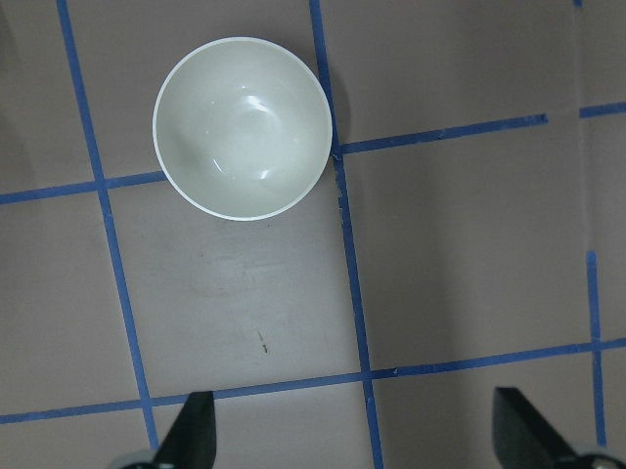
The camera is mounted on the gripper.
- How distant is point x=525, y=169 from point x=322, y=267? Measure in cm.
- Somewhere around 22.2 centimeters.
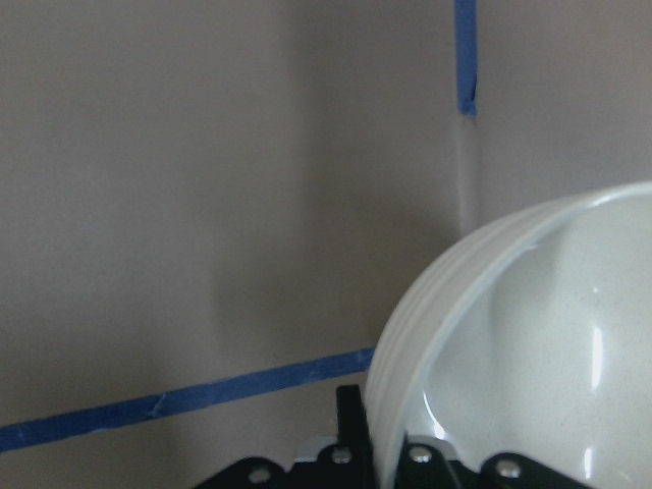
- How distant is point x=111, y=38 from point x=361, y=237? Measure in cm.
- Somewhere around 11.3 centimeters.
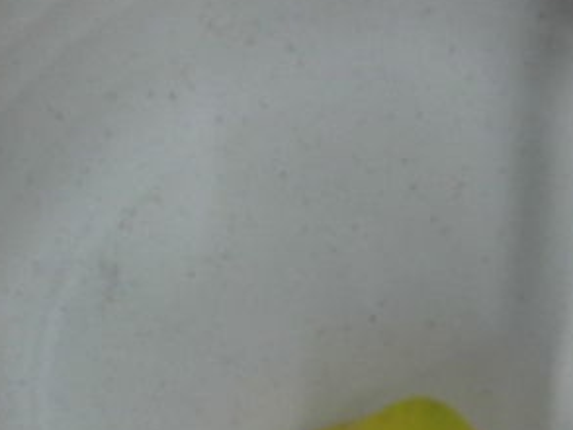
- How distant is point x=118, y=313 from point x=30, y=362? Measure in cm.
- Somewhere around 1.8 centimeters.
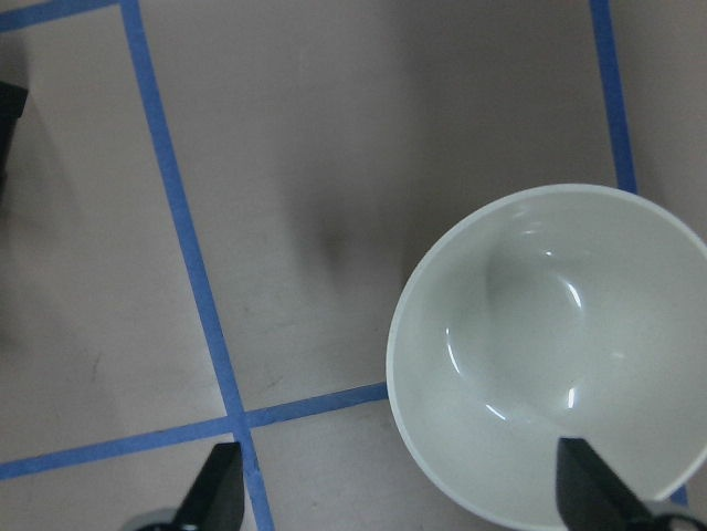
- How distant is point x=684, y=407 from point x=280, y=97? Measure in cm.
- Somewhere around 22.2 centimeters.
